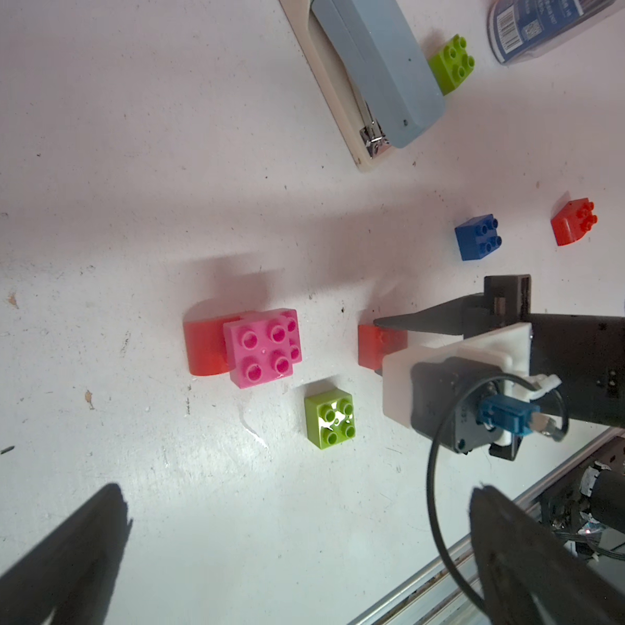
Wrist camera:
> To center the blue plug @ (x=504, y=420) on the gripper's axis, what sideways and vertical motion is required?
The gripper should go 9.2 centimetres to the right and 2.1 centimetres down.
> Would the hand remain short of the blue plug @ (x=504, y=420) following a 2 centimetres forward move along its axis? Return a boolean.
true
